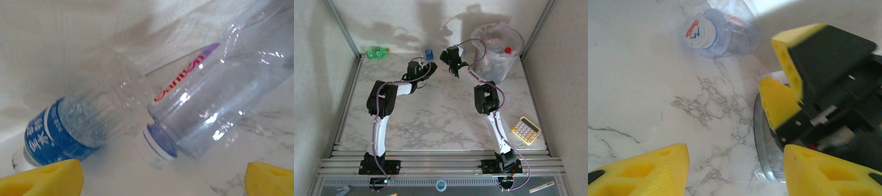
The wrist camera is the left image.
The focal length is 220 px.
**How far does the arm still need to advance before the fingertips are even with the blue-labelled bottle seen at (59, 131)?
Options: 414 millimeters | 86 millimeters | 188 millimeters | 910 millimeters**
86 millimeters

**Side offset from my fingertips to the blue-labelled bottle seen at (59, 131)?
Options: 93 millimeters to the left | 93 millimeters to the right**
93 millimeters to the left

